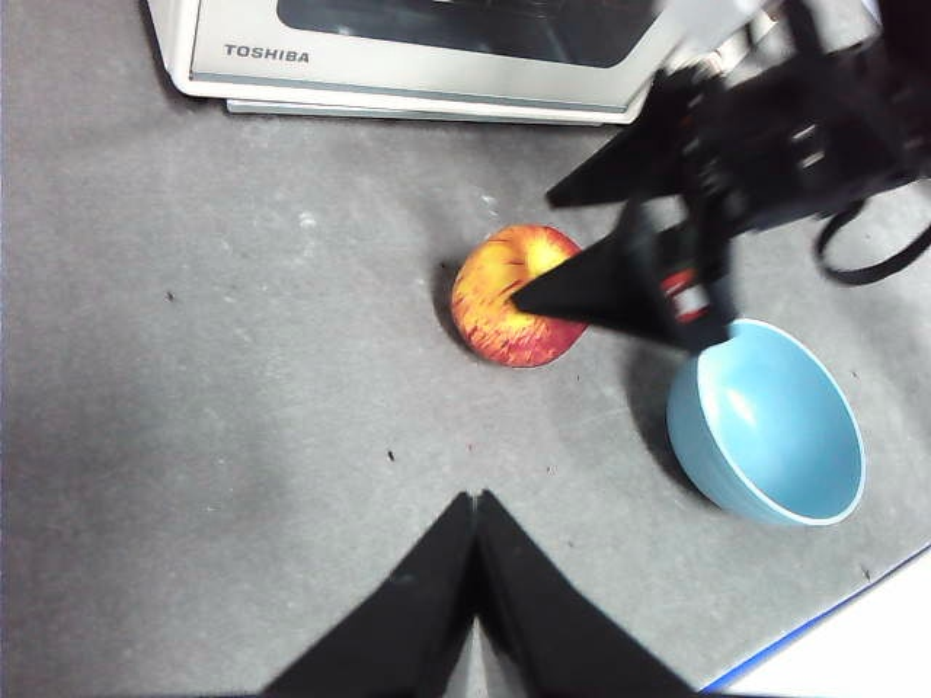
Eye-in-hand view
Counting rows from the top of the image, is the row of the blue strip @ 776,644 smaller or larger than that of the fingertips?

Larger

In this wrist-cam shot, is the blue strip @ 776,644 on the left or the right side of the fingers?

Right

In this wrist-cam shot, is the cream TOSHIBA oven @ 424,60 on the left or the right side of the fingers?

Left

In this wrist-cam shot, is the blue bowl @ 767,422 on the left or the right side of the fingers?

Right

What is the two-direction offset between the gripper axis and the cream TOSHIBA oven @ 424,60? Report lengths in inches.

Left: 1.2 inches; up: 3.7 inches

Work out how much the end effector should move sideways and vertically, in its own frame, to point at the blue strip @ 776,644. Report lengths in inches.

Right: 6.6 inches; down: 8.4 inches

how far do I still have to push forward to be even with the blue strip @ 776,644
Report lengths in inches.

7.3 inches

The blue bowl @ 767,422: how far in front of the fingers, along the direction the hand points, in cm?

28.1 centimeters

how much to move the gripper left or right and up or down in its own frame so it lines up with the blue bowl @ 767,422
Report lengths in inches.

Right: 7.4 inches; down: 4.9 inches

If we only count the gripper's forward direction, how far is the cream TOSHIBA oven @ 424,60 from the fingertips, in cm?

29.7 centimeters

